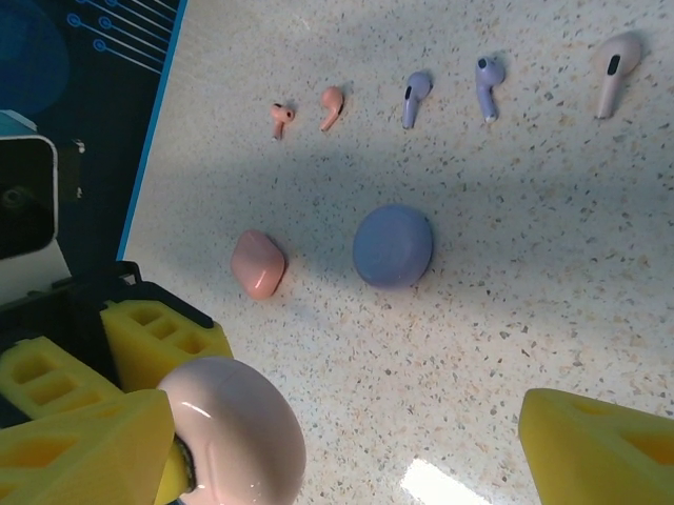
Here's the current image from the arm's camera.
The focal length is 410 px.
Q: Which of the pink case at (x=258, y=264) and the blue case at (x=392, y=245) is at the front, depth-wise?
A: The blue case
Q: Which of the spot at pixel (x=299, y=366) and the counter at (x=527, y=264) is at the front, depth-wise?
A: The counter at (x=527, y=264)
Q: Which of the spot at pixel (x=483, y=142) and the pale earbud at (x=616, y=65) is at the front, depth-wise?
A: The pale earbud at (x=616, y=65)
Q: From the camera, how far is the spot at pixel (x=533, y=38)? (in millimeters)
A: 203 millimeters
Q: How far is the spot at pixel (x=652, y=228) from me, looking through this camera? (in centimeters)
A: 15.4 centimeters
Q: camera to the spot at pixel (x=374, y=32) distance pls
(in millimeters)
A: 295 millimeters
